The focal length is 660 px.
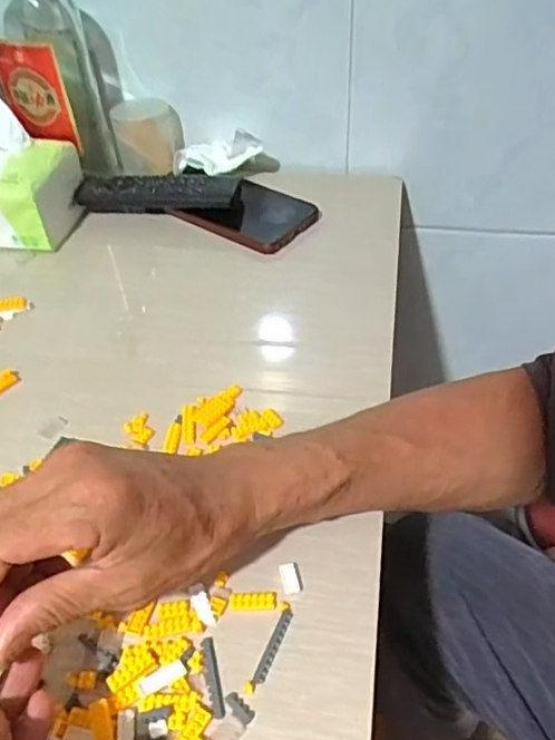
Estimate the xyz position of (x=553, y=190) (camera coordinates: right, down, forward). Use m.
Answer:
(0.274, -0.177, 0.665)

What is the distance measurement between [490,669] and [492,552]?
86mm

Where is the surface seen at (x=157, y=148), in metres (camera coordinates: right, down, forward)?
(-0.116, -0.212, 0.655)

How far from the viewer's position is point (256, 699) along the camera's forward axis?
30.7 centimetres

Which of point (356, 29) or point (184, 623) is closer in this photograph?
point (184, 623)

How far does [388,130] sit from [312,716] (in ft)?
1.793

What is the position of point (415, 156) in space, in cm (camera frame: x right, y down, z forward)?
(13.7, -21.0, 67.0)

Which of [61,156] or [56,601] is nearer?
[56,601]

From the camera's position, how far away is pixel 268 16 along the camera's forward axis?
617mm

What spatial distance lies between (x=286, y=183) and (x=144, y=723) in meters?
0.480

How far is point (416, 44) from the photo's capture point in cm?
58.8

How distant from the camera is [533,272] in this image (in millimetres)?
716

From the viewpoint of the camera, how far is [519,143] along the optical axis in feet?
2.127

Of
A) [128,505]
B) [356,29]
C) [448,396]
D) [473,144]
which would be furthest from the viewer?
[473,144]

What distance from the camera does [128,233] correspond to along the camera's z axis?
632mm

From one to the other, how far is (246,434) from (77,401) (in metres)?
0.129

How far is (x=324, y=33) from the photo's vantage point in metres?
0.596

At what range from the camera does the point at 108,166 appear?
2.230 feet

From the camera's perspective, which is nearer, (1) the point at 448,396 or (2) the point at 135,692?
(2) the point at 135,692

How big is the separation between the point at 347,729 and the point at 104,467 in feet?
0.548

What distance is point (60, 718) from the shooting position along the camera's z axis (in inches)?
11.95

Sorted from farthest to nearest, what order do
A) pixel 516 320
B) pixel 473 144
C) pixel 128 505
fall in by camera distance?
pixel 516 320 > pixel 473 144 > pixel 128 505
